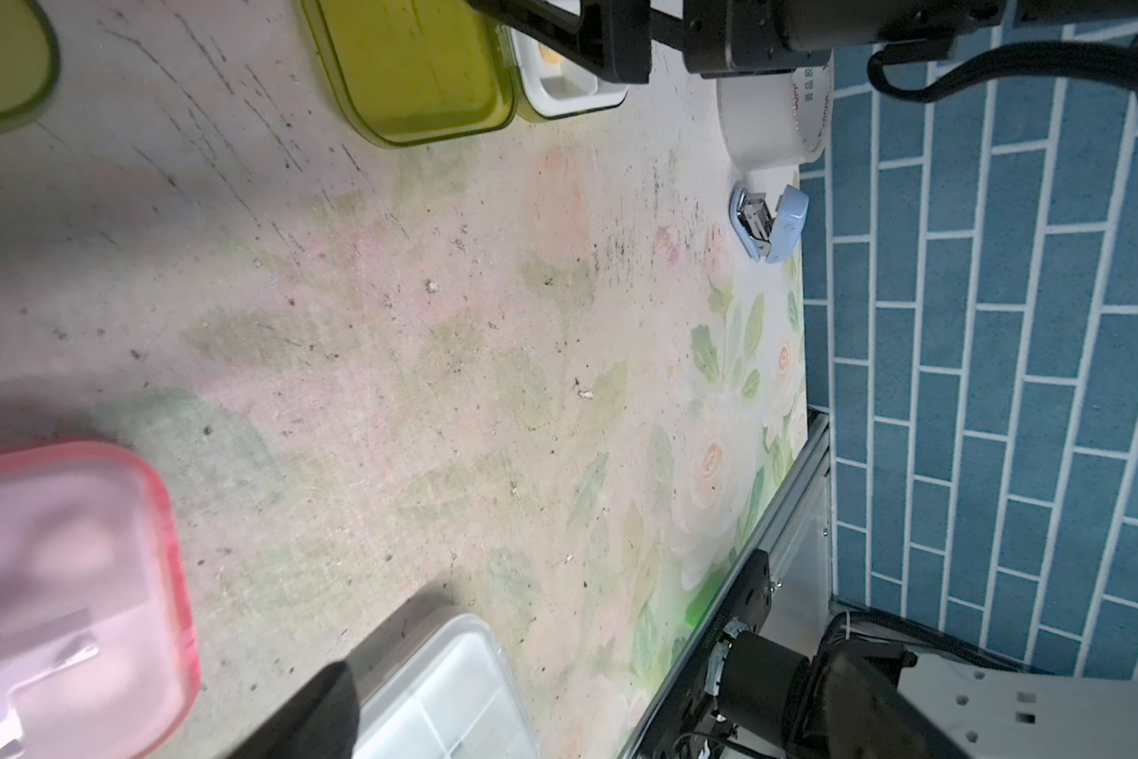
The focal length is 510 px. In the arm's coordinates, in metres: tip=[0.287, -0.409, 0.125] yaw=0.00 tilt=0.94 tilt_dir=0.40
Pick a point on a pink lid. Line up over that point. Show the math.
Pink lid: at (35, 636)
Spot straight below the gripper: (320, 513)
Error right in the picture ≈ -0.064 m
Error up in the picture ≈ 0.002 m
Picture right, in the arm's axes = (cos(yaw), sin(yaw)) = (cos(0.00), sin(0.00)) = (1.000, 0.000)
Picture up, in the arm's axes = (-sin(yaw), cos(yaw)) = (0.000, 1.000)
Move = error right * picture right + error up * picture up = -0.064 * (1.000, 0.000) + 0.002 * (0.000, 1.000) = (-0.064, 0.002) m
Goal = tip + move = (0.287, -0.409) + (-0.064, 0.002) = (0.223, -0.407) m
Distance to move = sqrt((-0.064)^2 + 0.002^2) = 0.064 m
Lined up before the move (within 0.02 m)? 0.064 >= 0.02, so no
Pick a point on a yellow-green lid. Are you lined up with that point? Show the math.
Yellow-green lid: at (417, 69)
Spot straight below the gripper: (320, 513)
Error right in the picture ≈ 0.040 m
Error up in the picture ≈ 0.133 m
Picture right, in the arm's axes = (cos(yaw), sin(yaw)) = (cos(0.00), sin(0.00)) = (1.000, 0.000)
Picture up, in the arm's axes = (-sin(yaw), cos(yaw)) = (0.000, 1.000)
Move = error right * picture right + error up * picture up = 0.040 * (1.000, 0.000) + 0.133 * (0.000, 1.000) = (0.040, 0.133) m
Goal = tip + move = (0.287, -0.409) + (0.040, 0.133) = (0.327, -0.276) m
Distance to move = sqrt(0.040^2 + 0.133^2) = 0.139 m
Lined up (within 0.02 m)? 0.139 >= 0.02, so no
